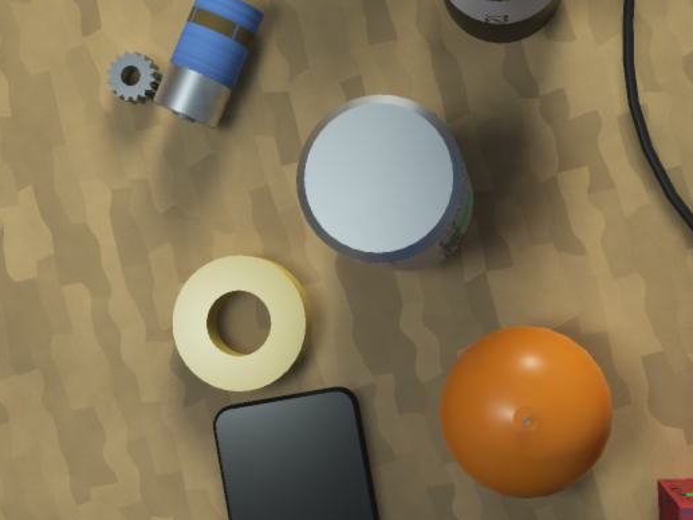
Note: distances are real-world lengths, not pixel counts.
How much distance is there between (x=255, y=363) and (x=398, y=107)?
167mm

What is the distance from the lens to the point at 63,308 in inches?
23.12

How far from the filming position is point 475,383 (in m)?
0.493

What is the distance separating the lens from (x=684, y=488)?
20.17 inches

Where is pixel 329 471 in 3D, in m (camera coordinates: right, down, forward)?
(-0.009, 0.103, 0.557)

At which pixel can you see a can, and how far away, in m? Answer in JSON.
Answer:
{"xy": [385, 184], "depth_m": 0.443}

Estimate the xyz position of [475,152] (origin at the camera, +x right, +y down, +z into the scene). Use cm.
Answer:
(6.3, -5.3, 56.0)

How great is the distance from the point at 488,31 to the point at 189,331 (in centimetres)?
20.3

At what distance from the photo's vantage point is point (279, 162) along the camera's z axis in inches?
22.60

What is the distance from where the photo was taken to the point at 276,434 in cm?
56.1

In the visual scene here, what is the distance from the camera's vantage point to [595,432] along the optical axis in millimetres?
489

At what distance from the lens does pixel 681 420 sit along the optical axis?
21.32 inches

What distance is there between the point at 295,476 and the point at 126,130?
194mm

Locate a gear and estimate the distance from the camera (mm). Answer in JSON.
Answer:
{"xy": [125, 73], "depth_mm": 579}

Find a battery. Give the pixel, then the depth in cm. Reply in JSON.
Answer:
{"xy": [208, 56], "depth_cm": 54.8}

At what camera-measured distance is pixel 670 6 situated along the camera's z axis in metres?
0.549

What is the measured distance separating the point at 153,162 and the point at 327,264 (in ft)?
0.339
